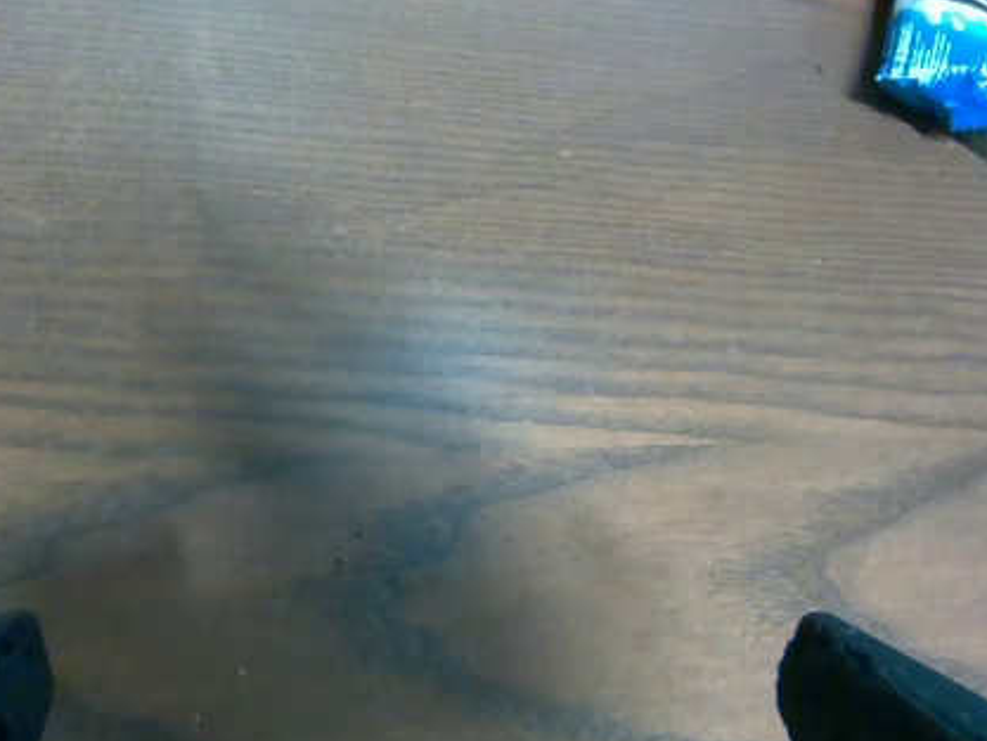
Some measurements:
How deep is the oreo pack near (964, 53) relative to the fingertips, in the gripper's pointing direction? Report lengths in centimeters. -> ~21.6 cm.
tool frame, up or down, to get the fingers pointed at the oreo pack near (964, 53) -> Up.
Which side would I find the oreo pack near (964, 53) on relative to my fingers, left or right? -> Right.
